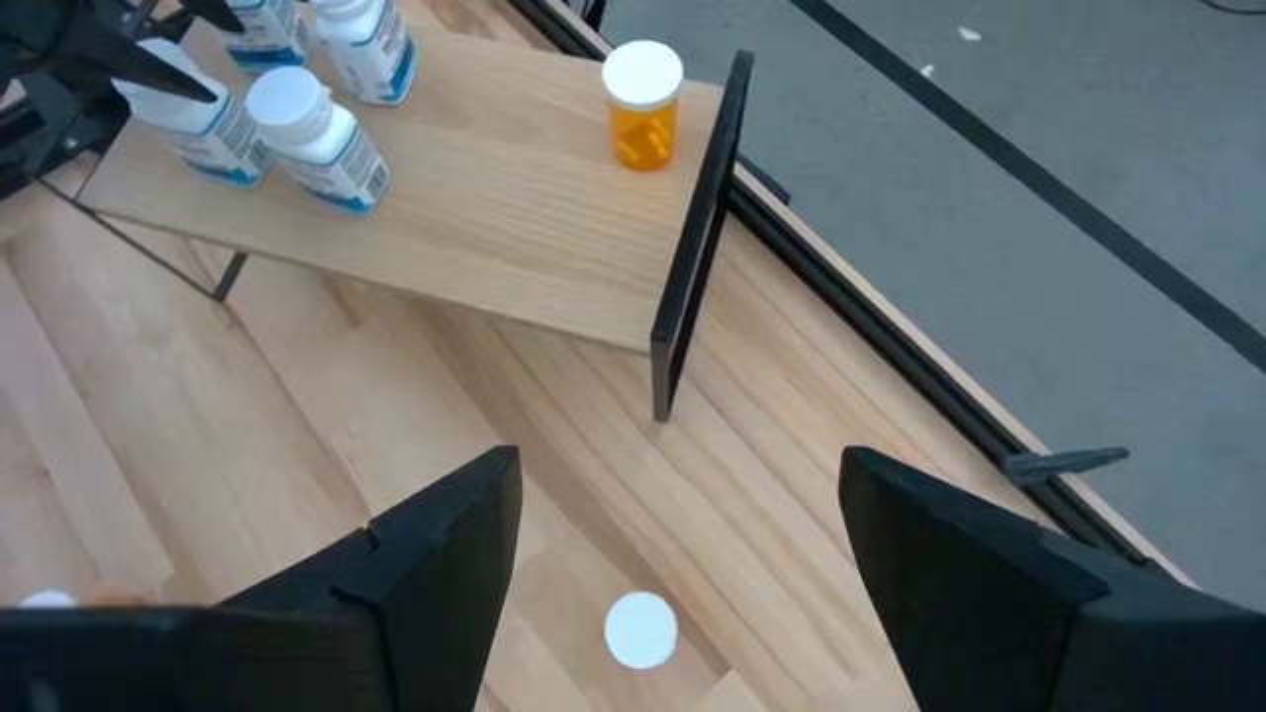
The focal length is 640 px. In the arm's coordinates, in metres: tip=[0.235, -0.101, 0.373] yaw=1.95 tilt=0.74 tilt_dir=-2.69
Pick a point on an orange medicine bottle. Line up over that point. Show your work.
Orange medicine bottle: pixel (643, 76)
Where the gripper would land: (675, 581)
Gap right in the picture ≈ -0.013 m
Gap up in the picture ≈ 0.253 m
Picture right, in the arm's axes = (cos(yaw), sin(yaw)) = (cos(1.95), sin(1.95)) = (-0.370, 0.929)
Picture up, in the arm's axes = (-sin(yaw), cos(yaw)) = (-0.929, -0.370)
Move = gap right * picture right + gap up * picture up = -0.013 * (-0.370, 0.929) + 0.253 * (-0.929, -0.370) = (-0.230, -0.106) m
Target = tip + move = (0.235, -0.101) + (-0.230, -0.106) = (0.005, -0.207) m
Distance to move = sqrt((-0.230)^2 + (-0.106)^2) = 0.253 m
Already lined up (within 0.02 m)? 0.253 >= 0.02, so no
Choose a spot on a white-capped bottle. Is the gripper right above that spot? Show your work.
White-capped bottle: pixel (313, 135)
Where the gripper would land: (675, 581)
Gap right in the picture ≈ -0.191 m
Gap up in the picture ≈ 0.216 m
Picture right, in the arm's axes = (cos(yaw), sin(yaw)) = (cos(1.95), sin(1.95)) = (-0.370, 0.929)
Picture up, in the arm's axes = (-sin(yaw), cos(yaw)) = (-0.929, -0.370)
Move = gap right * picture right + gap up * picture up = -0.191 * (-0.370, 0.929) + 0.216 * (-0.929, -0.370) = (-0.130, -0.257) m
Target = tip + move = (0.235, -0.101) + (-0.130, -0.257) = (0.105, -0.358) m
Distance to move = sqrt((-0.130)^2 + (-0.257)^2) = 0.288 m
Lined up (within 0.02 m)? 0.288 >= 0.02, so no
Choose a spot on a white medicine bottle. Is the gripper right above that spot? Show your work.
White medicine bottle: pixel (362, 32)
Where the gripper would land: (675, 581)
Gap right in the picture ≈ -0.180 m
Gap up in the picture ≈ 0.298 m
Picture right, in the arm's axes = (cos(yaw), sin(yaw)) = (cos(1.95), sin(1.95)) = (-0.370, 0.929)
Picture up, in the arm's axes = (-sin(yaw), cos(yaw)) = (-0.929, -0.370)
Move = gap right * picture right + gap up * picture up = -0.180 * (-0.370, 0.929) + 0.298 * (-0.929, -0.370) = (-0.210, -0.277) m
Target = tip + move = (0.235, -0.101) + (-0.210, -0.277) = (0.025, -0.378) m
Distance to move = sqrt((-0.210)^2 + (-0.277)^2) = 0.348 m
Lined up (within 0.02 m)? 0.348 >= 0.02, so no
